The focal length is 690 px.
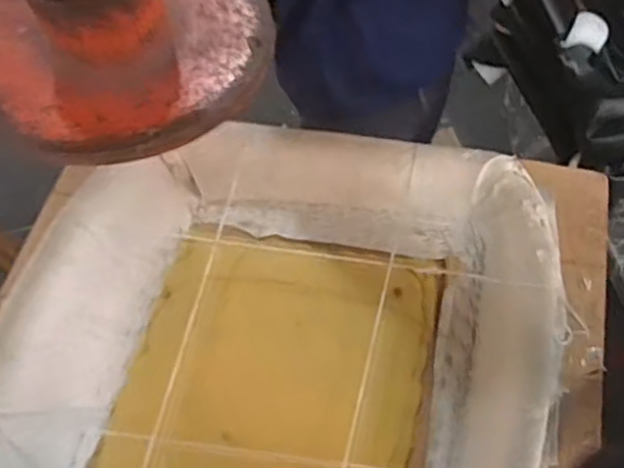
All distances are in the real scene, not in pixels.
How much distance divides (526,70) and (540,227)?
64.9 cm

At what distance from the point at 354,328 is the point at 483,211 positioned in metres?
0.203

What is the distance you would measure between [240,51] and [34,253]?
51.5 cm

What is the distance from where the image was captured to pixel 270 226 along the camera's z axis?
33.72 inches

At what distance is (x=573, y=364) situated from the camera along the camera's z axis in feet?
2.277

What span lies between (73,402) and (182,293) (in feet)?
0.496

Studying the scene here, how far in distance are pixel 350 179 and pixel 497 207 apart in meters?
0.179

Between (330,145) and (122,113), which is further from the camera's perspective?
(330,145)

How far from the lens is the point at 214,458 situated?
66.2 cm

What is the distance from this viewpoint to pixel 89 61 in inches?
13.96

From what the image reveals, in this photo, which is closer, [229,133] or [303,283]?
[303,283]

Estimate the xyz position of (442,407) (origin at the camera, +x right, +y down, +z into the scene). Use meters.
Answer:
(0.136, 0.182, 0.700)

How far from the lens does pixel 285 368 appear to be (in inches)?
28.75

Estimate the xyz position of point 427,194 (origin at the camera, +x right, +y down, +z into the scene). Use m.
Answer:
(0.138, -0.046, 0.809)

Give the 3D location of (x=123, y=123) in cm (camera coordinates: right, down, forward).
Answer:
(-8.0, -4.8, 34.1)

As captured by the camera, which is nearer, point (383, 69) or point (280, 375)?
point (280, 375)

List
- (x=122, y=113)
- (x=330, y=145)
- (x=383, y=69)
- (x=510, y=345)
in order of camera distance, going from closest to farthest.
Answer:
1. (x=122, y=113)
2. (x=510, y=345)
3. (x=330, y=145)
4. (x=383, y=69)

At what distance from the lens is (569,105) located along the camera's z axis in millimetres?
1144

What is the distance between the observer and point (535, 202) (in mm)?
740

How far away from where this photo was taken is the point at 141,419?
0.713m

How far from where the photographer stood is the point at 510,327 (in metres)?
0.666

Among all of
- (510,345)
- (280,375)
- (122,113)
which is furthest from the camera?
(280,375)

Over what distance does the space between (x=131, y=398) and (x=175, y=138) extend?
460 millimetres
